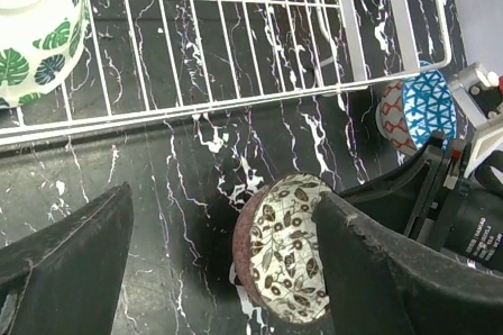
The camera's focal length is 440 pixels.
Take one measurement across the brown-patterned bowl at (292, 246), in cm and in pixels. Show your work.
True size ≈ 10.5 cm
Edge pixels: (279, 317), (282, 177)
Apparent size = √((282 - 279)² + (317 - 177)²) = 140 px
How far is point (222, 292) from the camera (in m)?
0.360
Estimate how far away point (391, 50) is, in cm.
56.8
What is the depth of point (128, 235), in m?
0.147
